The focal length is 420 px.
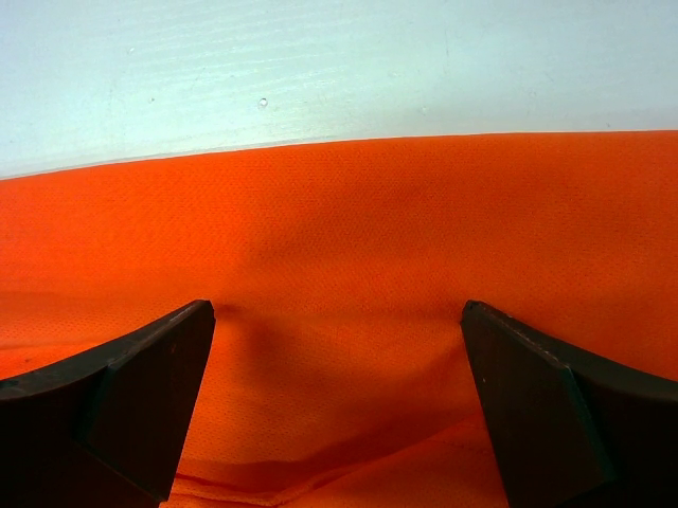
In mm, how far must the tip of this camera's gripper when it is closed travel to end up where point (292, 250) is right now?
28

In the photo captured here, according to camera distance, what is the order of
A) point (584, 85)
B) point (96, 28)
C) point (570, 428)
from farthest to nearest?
point (96, 28) → point (584, 85) → point (570, 428)

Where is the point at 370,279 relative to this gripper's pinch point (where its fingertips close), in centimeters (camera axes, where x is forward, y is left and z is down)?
(0.1, -1.2, -1.1)

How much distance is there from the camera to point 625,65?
0.481ft

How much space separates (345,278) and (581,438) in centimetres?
9.1

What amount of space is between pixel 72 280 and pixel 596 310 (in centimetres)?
20.4

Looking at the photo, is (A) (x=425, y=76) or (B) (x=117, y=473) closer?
(B) (x=117, y=473)

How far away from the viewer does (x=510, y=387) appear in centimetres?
10.6

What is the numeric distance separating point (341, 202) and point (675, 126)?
11.8cm

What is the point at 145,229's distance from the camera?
6.83 inches

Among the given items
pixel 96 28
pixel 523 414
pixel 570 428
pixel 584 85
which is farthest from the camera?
pixel 96 28

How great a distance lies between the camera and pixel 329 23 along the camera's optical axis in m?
0.17

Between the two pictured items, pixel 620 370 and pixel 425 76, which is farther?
pixel 425 76

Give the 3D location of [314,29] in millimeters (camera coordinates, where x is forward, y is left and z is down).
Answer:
(173, 9, -93)

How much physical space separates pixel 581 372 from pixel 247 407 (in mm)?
117

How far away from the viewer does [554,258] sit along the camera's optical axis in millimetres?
137

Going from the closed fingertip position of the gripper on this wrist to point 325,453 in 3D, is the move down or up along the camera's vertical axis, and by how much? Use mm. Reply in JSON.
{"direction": "down", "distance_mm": 52}

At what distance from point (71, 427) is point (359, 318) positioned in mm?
95

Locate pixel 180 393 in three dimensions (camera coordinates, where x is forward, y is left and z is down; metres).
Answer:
(0.120, 0.045, 0.041)

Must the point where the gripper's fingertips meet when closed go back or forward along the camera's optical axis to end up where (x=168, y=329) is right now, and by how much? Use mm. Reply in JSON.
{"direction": "back", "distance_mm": 36}

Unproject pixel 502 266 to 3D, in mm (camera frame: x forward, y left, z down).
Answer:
(141, -57, 5)

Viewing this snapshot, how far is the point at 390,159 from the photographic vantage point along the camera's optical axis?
152 mm

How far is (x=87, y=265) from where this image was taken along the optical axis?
179mm

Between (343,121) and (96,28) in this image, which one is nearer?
(343,121)

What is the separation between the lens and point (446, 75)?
160 mm

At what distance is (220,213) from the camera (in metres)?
0.17

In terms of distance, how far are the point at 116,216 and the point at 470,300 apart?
0.488 feet
